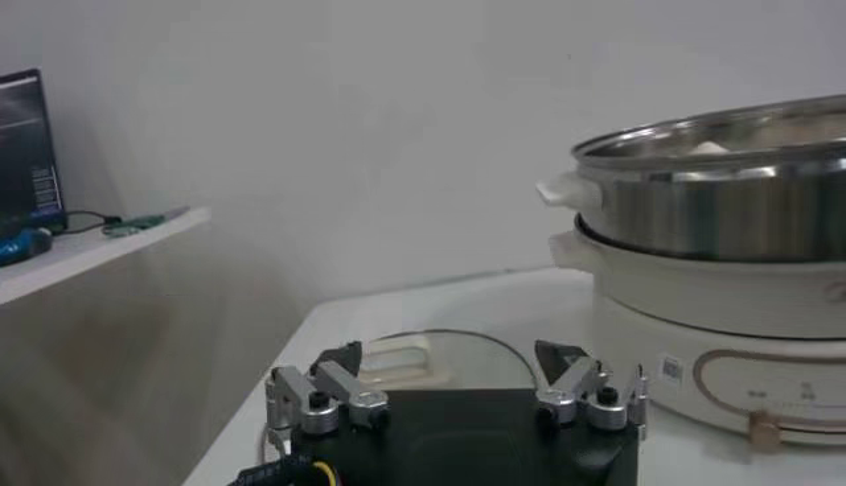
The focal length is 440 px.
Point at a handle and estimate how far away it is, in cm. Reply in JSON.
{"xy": [569, 192], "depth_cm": 37.4}
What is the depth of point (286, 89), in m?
0.69
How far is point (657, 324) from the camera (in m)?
0.34
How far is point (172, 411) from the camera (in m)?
0.89
